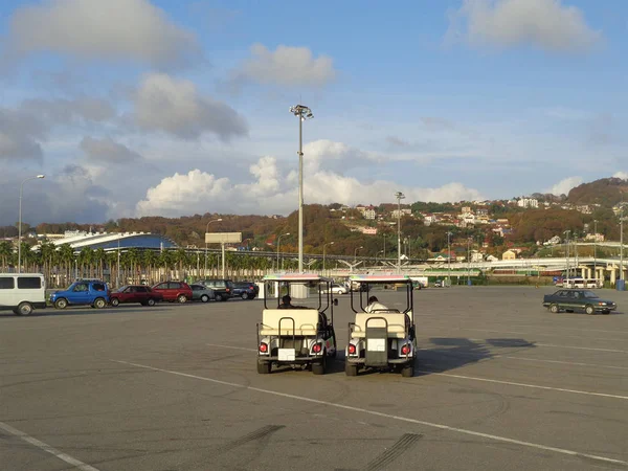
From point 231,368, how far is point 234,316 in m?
18.9

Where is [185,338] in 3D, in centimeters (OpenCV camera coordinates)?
(-417, 335, 2253)

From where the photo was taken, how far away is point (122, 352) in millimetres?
18547

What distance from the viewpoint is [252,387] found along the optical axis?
42.3 ft

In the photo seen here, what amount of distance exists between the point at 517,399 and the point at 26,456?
25.5ft

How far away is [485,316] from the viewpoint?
34.2m

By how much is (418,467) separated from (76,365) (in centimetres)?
1053

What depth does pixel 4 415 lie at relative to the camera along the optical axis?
10312 mm

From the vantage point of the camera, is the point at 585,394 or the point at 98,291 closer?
the point at 585,394

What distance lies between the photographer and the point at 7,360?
54.4 ft

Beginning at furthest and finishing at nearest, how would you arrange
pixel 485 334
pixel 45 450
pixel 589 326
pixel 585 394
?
pixel 589 326, pixel 485 334, pixel 585 394, pixel 45 450

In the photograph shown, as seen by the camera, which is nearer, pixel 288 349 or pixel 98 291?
pixel 288 349

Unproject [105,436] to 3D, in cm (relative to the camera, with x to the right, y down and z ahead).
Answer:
(-269, 259, 891)

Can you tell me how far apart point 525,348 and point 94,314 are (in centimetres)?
2445

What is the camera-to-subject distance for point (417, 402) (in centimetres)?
1148

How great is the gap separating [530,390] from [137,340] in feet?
43.5

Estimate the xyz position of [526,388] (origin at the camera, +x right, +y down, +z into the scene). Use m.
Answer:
(3.94, 2.84, 12.81)

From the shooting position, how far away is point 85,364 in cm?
1595

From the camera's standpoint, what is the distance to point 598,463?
7.76m

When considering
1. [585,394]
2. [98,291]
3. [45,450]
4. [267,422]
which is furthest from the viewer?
[98,291]

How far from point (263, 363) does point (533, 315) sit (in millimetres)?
24383

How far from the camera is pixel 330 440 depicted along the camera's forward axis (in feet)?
28.8

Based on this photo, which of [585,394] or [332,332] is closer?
[585,394]
